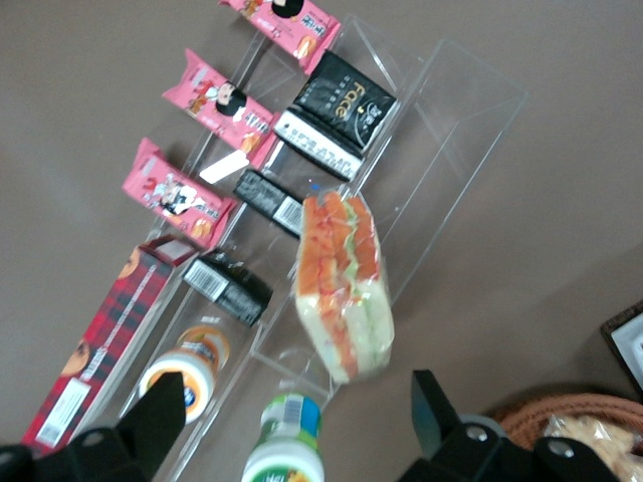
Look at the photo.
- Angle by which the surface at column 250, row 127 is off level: 4°
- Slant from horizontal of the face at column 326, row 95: 2°
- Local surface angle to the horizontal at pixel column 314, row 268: 63°
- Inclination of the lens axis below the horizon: 82°
